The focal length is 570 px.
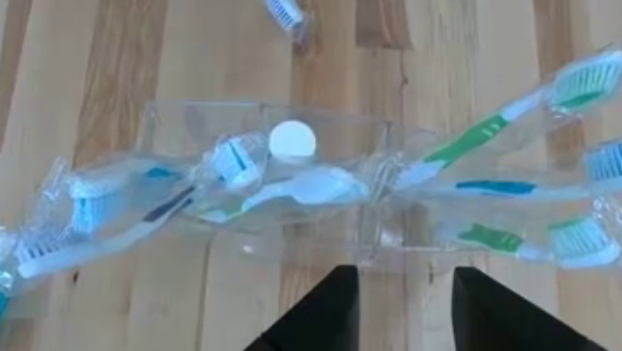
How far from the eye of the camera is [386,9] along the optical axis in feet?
1.322

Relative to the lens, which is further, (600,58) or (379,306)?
(379,306)

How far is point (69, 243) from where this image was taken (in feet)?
0.629

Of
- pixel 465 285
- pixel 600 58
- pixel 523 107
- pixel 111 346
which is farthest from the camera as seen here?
pixel 111 346

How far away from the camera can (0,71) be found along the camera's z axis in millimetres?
381

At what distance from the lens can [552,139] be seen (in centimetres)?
37.6

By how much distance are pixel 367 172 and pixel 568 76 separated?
0.172 metres

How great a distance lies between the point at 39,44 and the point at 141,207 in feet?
0.680

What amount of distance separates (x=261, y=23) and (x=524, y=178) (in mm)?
219

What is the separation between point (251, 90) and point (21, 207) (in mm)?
157

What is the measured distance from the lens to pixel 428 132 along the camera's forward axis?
37.5 centimetres

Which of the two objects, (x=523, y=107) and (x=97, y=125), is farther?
(x=97, y=125)

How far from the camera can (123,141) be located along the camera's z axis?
36.9 centimetres

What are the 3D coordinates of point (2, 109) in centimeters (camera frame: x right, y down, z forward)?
(-19.3, -4.1, 37.3)

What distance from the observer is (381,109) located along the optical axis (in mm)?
380

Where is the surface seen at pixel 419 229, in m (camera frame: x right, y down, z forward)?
(0.069, 0.034, 0.355)

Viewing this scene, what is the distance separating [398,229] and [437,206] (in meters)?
0.030

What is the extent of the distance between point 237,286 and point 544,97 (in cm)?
20.7

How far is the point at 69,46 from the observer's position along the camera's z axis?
1.272 feet

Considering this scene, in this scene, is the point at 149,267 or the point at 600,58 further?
the point at 149,267

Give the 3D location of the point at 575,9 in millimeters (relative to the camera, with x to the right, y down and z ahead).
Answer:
(195, -122, 408)

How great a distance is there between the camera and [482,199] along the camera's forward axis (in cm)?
27.8

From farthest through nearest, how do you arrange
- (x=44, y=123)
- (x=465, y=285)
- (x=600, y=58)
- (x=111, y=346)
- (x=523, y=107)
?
(x=44, y=123) → (x=111, y=346) → (x=523, y=107) → (x=600, y=58) → (x=465, y=285)
